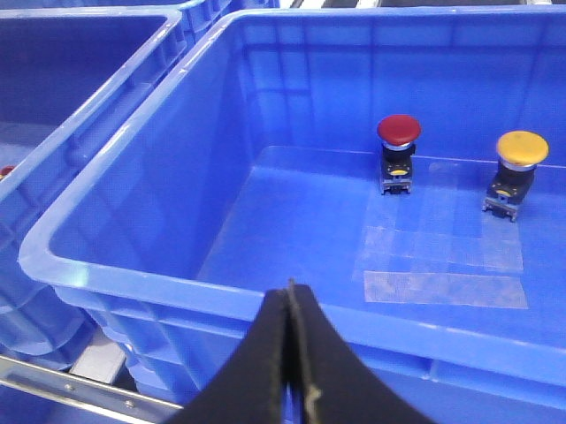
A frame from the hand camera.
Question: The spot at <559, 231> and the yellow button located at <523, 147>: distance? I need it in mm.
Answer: 92 mm

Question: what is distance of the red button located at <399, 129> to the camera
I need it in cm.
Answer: 40.3 cm

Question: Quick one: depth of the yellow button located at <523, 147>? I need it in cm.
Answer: 36.0 cm

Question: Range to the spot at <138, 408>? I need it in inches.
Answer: 12.7 in

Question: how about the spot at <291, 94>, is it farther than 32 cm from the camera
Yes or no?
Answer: yes

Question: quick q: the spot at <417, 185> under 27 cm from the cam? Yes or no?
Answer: no

